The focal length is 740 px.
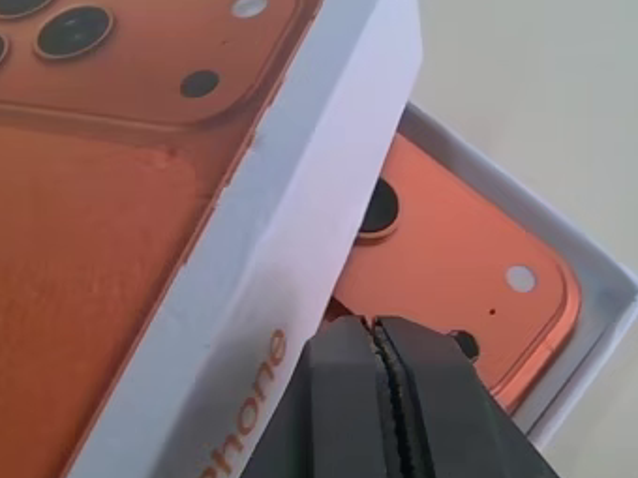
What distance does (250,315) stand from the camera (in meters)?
0.099

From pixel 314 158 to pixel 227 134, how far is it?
15 mm

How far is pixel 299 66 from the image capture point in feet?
0.410

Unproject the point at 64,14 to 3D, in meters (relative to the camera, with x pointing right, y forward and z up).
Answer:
(-0.051, 0.151, 0.045)

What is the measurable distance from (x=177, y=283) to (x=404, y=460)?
44 mm

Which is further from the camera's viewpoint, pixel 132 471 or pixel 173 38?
pixel 173 38

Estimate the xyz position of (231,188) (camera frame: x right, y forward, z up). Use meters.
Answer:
(-0.013, 0.108, 0.007)

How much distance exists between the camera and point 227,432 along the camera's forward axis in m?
0.096

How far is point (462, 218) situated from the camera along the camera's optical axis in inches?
6.49

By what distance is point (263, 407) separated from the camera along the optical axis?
0.335 feet

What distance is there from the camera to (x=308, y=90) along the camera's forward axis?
120mm

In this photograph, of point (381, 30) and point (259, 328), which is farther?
point (381, 30)

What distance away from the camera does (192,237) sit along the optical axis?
4.10 inches

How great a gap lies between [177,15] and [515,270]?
0.282 ft

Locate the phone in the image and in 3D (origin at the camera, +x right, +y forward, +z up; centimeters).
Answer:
(456, 283), at (2.9, 15.6, -1.0)

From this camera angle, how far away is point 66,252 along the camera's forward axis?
0.352 ft

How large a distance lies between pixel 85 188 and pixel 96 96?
0.077 ft

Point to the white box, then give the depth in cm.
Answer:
[614, 313], 16.4 cm

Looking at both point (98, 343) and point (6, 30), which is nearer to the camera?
point (98, 343)
